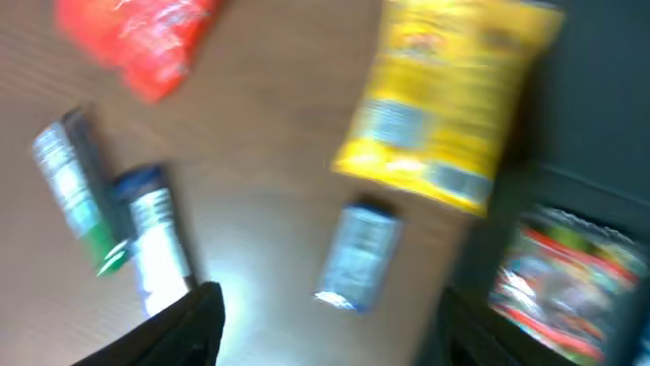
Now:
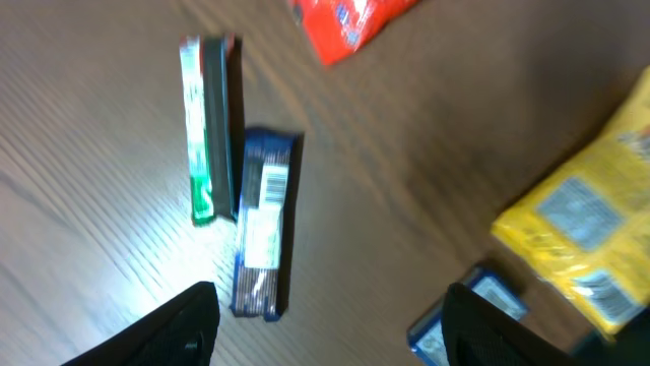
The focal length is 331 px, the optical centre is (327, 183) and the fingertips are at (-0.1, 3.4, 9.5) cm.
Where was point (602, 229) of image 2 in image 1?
[410, 126]
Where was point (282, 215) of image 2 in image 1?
[176, 226]
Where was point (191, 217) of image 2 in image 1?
[98, 272]
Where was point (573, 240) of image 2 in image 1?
[393, 145]
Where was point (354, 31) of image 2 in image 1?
[169, 65]
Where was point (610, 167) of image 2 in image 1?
[388, 75]
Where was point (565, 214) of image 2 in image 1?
[374, 127]
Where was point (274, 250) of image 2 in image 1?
[179, 259]
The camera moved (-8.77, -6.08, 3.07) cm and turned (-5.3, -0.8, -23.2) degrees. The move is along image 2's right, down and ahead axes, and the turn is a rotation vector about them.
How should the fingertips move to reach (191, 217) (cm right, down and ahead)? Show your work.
Same point in image 1: (98, 272)
Lens distortion: small
With the camera's turn undone = (98, 272) rotated by (5.3, 0.8, 23.2) degrees = (96, 146)
Parallax in x = 96 - 191 = -95 px
Pixels from centre = 96 - 327 = -231 px
Depth = (focal length * move right - pixels from centre * move ahead) / parallax = (331 * (-8.77) - (-231) * 3.07) / (-95) = (-2902.87 - (-709.17)) / (-95) = -2193.7 / (-95) = 23.1 cm
Right of the camera = (x - centre x) * depth / focal length = (191 - 327) * 23.1 / 331 = -9.5 cm
Down from the camera = (y - centre y) * depth / focal length = (217 - 183) * 23.1 / 331 = 2.4 cm
Offset = (right, down, depth) - fingertips = (-9.5, 2.4, 23.1) - (-0.1, 3.4, 9.5) = (-9.4, -1.0, 13.6) cm
Between the fingers? no
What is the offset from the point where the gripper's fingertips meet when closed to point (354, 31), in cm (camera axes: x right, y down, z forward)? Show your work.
Same point in image 1: (169, 65)
Lens distortion: small
With the camera's turn undone = (169, 65) rotated by (5.3, 0.8, 23.2) degrees = (235, -24)
Parallax in x = 235 - 354 = -119 px
Pixels from centre = 235 - 327 = -92 px
Depth = (focal length * move right - pixels from centre * move ahead) / parallax = (331 * (-8.77) - (-92) * 3.07) / (-119) = (-2902.87 - (-282.44)) / (-119) = -2620.43 / (-119) = 22.0 cm
Right of the camera = (x - centre x) * depth / focal length = (354 - 327) * 22.0 / 331 = 1.8 cm
Down from the camera = (y - centre y) * depth / focal length = (31 - 183) * 22.0 / 331 = -10.1 cm
Offset = (right, down, depth) - fingertips = (1.8, -10.1, 22.0) - (-0.1, 3.4, 9.5) = (1.9, -13.5, 12.5) cm
Between the fingers? no
